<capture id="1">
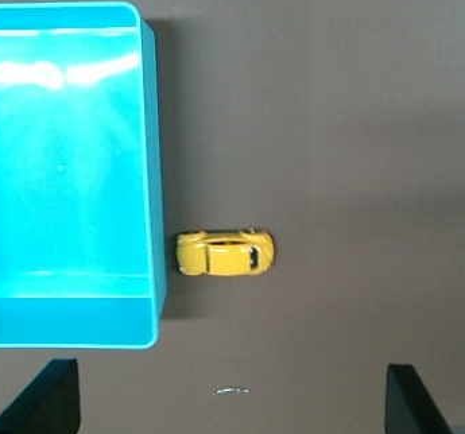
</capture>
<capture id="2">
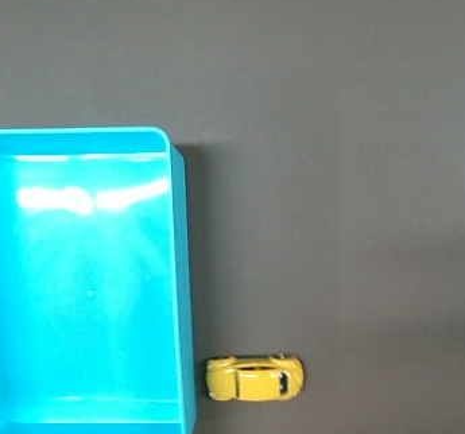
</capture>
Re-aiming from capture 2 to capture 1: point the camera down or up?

down

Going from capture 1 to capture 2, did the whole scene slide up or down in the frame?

down

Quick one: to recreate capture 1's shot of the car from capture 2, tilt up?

no

